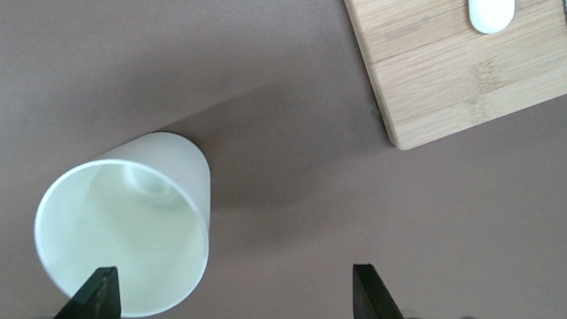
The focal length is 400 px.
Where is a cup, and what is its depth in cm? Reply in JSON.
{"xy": [128, 209], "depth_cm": 23.8}
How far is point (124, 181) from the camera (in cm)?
24.6
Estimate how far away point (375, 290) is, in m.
0.126
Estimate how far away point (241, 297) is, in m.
0.273
